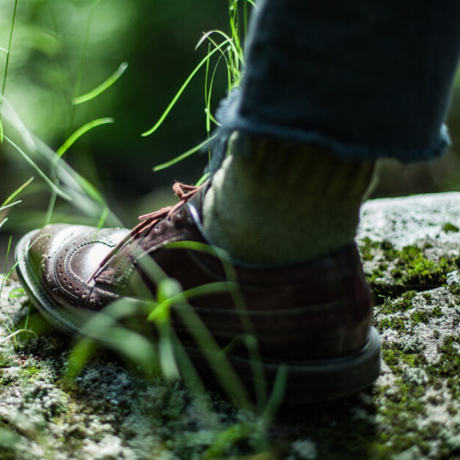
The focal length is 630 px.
The frayed denim hem lies at roughly 38.0 cm from the camera.
The brown leather brogue shoe appears at a camera distance of 44.5 cm.
Seen from the camera, the shoe sole lies at a depth of 43.9 cm.
The 3D distance between the shoe sole at [298, 372] and the brown leather brogue shoe at [265, 304] comes to 5.2 cm.
